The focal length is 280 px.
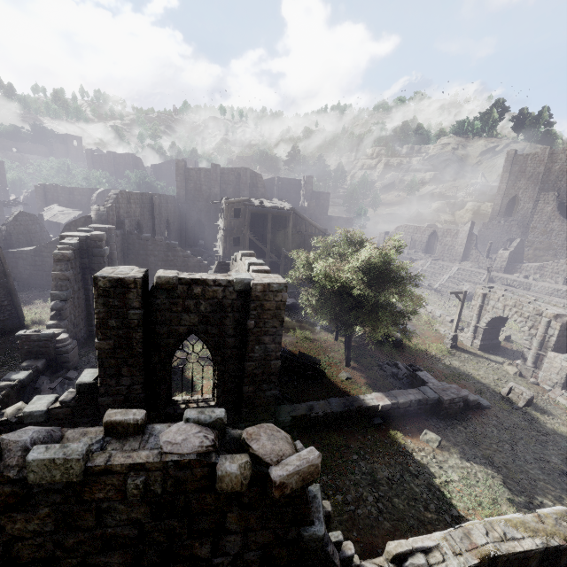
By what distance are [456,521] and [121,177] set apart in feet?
240

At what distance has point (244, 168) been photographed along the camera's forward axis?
40.9 meters

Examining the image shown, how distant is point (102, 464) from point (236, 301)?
6911 millimetres

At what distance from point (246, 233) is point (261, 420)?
20692 millimetres

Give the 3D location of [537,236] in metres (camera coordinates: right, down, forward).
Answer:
(38.33, -7.16, 42.81)

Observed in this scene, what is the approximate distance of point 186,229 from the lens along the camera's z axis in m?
43.1

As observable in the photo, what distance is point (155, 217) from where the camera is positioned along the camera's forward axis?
32594 millimetres

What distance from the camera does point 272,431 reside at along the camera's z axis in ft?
13.5

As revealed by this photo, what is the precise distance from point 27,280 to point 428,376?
3193 centimetres

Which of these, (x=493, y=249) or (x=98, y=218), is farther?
(x=493, y=249)

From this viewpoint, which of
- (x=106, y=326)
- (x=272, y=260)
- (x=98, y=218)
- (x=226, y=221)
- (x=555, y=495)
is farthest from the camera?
(x=272, y=260)

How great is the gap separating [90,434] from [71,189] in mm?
49517

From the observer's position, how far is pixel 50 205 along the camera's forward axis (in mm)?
41500

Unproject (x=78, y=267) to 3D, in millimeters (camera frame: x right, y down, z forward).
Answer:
(-11914, -901, 16469)

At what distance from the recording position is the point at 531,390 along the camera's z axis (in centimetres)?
1809

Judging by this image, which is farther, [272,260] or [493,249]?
[493,249]

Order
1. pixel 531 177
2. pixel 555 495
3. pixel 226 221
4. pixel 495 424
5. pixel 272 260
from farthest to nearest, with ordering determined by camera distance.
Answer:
pixel 531 177 > pixel 272 260 > pixel 226 221 > pixel 495 424 > pixel 555 495

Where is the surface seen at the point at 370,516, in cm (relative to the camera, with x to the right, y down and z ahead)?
(278, 740, 902)

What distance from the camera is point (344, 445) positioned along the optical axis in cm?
1170

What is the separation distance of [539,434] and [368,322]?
9.92 m

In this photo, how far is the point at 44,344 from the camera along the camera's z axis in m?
12.9

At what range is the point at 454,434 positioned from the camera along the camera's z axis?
1326 cm
